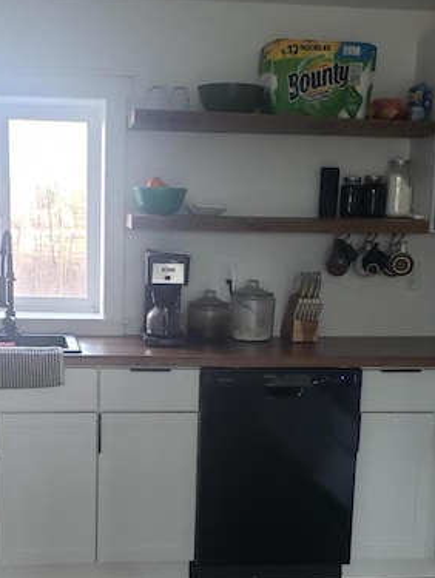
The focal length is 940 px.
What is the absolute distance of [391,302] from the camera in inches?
159

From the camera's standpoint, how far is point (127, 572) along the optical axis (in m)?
3.43

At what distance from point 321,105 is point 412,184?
519mm

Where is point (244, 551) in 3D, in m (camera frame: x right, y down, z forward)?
(0.10, 0.98, 3.42)

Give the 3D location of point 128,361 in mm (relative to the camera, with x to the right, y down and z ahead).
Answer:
(-315, 258, 3299)

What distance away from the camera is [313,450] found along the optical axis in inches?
134

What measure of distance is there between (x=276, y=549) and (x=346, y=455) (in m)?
0.44

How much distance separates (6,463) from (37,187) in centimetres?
118

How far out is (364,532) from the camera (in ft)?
11.6

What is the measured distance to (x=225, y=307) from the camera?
369 centimetres

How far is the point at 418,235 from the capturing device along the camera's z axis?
3.92 meters

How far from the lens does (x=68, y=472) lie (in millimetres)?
3309

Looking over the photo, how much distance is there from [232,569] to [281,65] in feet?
6.32

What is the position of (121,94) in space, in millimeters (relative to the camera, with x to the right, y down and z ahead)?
(-382, -756, 3765)

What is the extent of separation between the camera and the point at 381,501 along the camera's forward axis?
354 centimetres

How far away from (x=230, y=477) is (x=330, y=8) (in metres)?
1.92

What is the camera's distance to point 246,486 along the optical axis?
3384 mm

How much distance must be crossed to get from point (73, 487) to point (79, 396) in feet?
1.10
